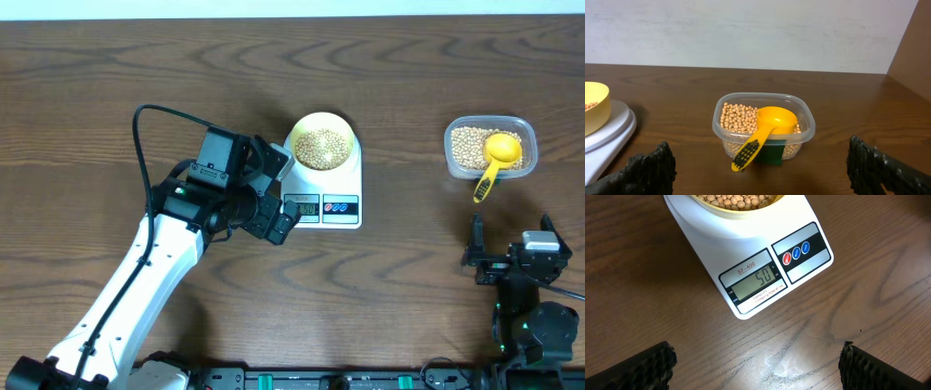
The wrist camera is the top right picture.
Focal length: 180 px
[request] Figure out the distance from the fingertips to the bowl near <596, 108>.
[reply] approx. 0.287 m
